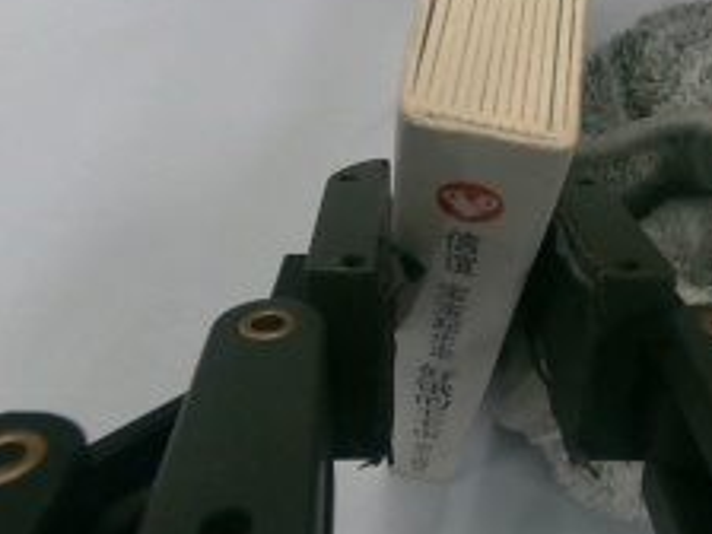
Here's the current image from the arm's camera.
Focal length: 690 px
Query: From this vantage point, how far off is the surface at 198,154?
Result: 21.9 centimeters
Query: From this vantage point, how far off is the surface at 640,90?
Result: 17.2 centimeters
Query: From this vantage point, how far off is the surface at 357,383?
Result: 8.3 centimeters
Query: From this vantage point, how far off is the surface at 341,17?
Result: 24.9 centimeters
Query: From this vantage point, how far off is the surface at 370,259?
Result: 8.0 centimeters
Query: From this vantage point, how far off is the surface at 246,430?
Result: 6.3 centimeters
